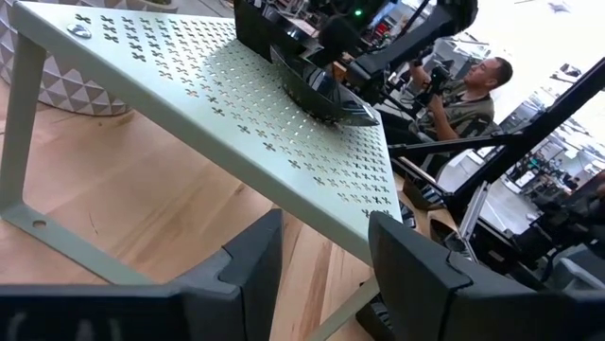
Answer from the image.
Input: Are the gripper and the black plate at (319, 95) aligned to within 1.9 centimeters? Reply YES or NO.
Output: NO
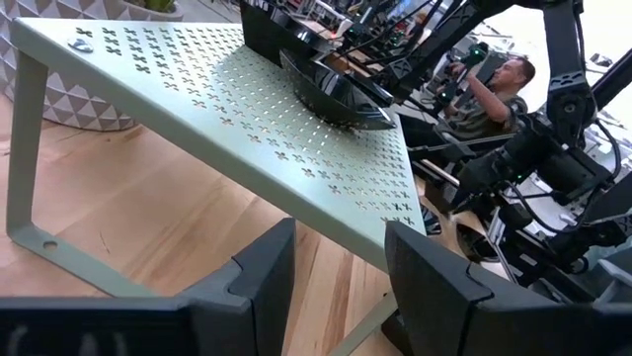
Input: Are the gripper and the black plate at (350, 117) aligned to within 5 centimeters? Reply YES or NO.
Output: YES
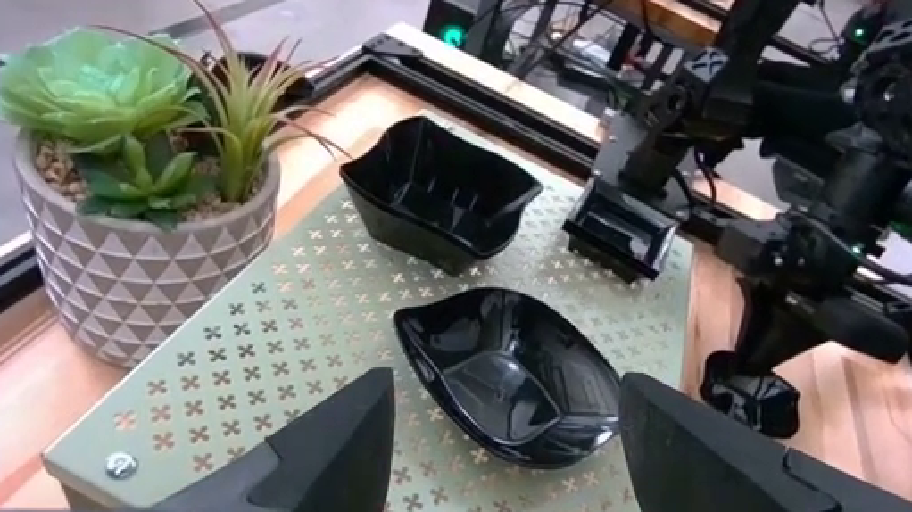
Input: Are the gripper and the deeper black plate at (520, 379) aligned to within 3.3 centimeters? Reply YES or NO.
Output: NO
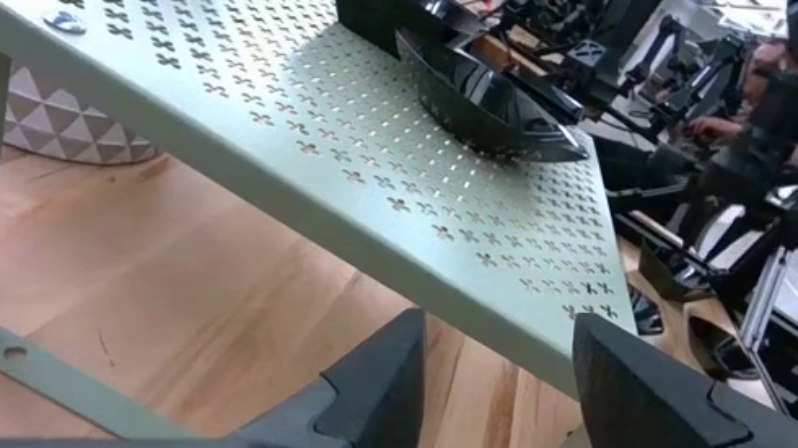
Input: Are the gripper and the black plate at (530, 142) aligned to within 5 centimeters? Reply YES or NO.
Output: YES
